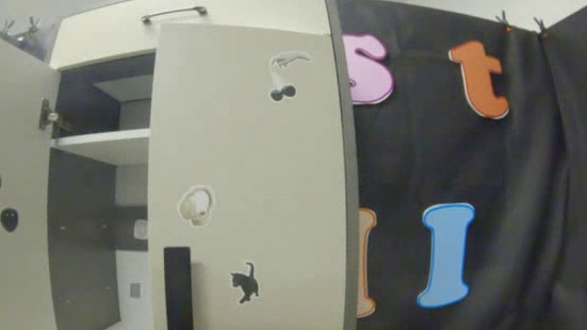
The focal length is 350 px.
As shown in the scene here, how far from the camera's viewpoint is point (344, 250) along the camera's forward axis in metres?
0.433

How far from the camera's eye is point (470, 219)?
2.651 feet

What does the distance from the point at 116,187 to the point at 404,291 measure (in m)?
0.756

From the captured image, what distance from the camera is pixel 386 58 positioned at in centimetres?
87.2

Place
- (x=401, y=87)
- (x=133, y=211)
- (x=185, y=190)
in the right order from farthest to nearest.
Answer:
(x=401, y=87)
(x=133, y=211)
(x=185, y=190)

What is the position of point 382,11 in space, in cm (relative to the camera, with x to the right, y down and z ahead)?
(27.9, -52.5, 90.8)

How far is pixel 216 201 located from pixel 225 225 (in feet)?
0.122

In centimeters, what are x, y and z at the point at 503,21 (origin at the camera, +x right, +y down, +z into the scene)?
(75.7, -59.2, 94.7)

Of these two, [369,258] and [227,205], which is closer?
[227,205]

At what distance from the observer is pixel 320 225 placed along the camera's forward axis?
0.440 meters

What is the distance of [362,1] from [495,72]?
465 mm

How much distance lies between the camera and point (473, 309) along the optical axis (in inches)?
30.29

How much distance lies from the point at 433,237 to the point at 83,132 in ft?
2.769

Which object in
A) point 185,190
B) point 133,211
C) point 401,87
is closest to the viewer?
point 185,190

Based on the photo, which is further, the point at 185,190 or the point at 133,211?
the point at 133,211

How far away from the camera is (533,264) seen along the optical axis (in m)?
0.788

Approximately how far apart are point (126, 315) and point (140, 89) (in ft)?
1.972

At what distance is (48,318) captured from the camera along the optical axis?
403 mm

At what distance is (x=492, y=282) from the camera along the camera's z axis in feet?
2.562

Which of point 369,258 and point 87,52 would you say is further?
point 369,258

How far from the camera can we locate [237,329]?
411 millimetres

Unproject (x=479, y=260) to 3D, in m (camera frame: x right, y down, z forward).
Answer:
(0.512, 0.270, 0.791)

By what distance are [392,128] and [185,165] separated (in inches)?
22.51
